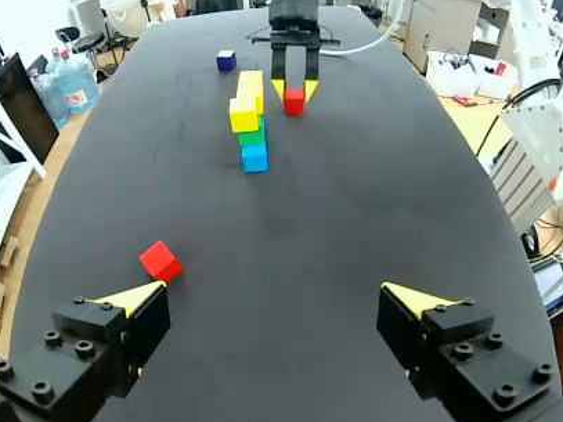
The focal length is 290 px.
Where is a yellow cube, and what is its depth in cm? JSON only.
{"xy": [241, 108], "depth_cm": 32.6}
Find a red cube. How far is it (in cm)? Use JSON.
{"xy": [158, 258], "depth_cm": 27.8}
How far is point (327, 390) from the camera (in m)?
0.21
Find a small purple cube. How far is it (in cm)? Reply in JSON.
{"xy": [226, 60], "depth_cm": 53.8}
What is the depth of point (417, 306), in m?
0.08
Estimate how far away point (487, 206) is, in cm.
32.5
